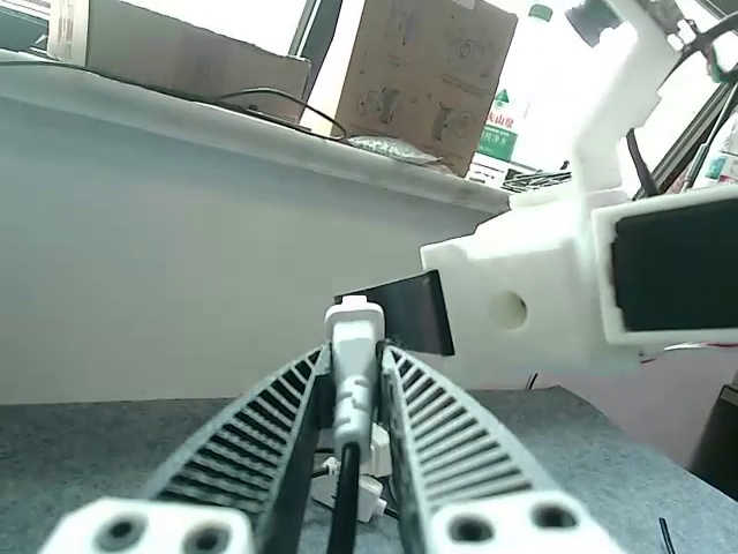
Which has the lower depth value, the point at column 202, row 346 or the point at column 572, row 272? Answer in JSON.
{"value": "point at column 572, row 272"}

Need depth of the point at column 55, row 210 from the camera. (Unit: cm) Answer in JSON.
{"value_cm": 40.1}

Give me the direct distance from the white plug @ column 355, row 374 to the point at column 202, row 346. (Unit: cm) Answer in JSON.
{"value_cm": 40.4}

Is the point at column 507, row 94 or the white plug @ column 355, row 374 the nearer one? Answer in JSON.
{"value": "white plug @ column 355, row 374"}

